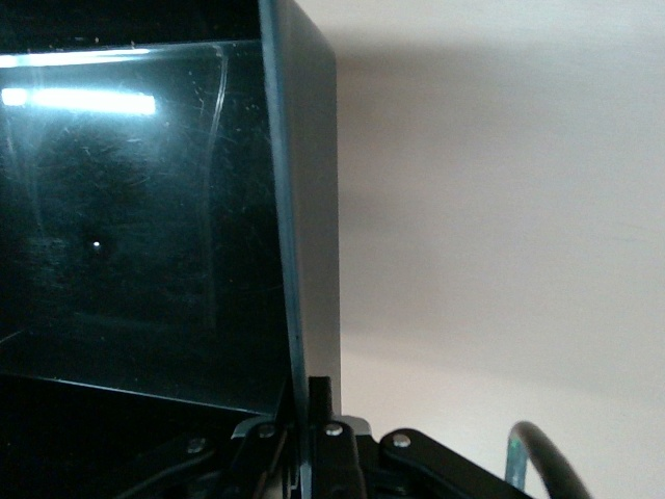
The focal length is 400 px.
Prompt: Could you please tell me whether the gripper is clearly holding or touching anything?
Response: The gripper's fingers are at the edge of a dark panel, but it isn't clear whether they are gripping it.

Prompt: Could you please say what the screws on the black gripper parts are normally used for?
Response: Fastening parts together

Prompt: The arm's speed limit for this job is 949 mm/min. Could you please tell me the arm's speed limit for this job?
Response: The arm's speed limit for this job is 949 mm/min.

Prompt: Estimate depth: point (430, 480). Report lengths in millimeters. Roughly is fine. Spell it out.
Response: Ninety-four millimetres

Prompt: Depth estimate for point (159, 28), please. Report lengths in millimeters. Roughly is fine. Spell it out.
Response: One hundred eighty-nine millimetres

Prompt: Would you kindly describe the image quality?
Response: Slightly soft and grainy, with dark areas

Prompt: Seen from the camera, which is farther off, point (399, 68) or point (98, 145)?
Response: Point (399, 68)

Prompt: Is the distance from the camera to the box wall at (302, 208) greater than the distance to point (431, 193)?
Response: No

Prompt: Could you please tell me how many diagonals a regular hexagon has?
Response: A regular hexagon has nine diagonals.

